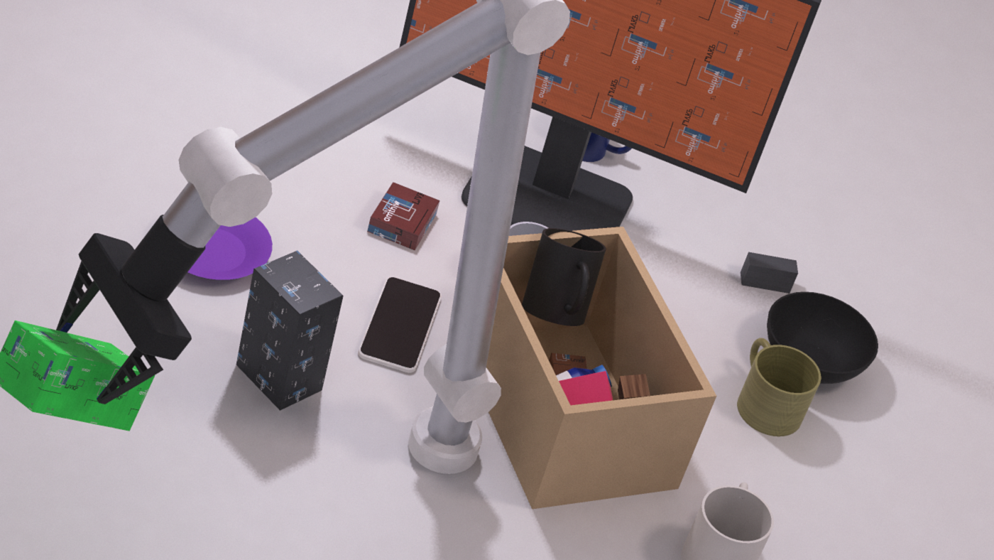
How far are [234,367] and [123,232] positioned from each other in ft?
0.89

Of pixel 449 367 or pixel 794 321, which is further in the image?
pixel 794 321

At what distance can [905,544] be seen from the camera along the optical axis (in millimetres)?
2586

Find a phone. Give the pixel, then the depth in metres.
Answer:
(400, 325), 2.668 metres

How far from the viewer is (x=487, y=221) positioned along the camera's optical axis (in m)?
2.23

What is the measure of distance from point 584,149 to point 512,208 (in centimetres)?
65.8

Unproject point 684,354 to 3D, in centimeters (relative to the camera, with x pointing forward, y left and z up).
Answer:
(250.1, -22.8, -9.0)

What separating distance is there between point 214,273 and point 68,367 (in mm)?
654

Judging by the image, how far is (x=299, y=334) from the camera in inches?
96.15

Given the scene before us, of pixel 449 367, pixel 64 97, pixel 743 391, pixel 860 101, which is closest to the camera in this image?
pixel 449 367

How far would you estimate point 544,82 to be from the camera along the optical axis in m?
2.81

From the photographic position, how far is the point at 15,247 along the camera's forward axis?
2.63 metres

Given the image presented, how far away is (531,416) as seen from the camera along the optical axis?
2.47 m

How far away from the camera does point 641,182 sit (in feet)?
9.86

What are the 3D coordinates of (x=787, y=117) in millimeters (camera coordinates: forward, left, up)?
(3201, -450, 252)

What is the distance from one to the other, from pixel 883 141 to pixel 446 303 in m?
0.86

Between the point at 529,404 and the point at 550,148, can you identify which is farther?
the point at 550,148

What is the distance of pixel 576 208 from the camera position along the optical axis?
2.91m
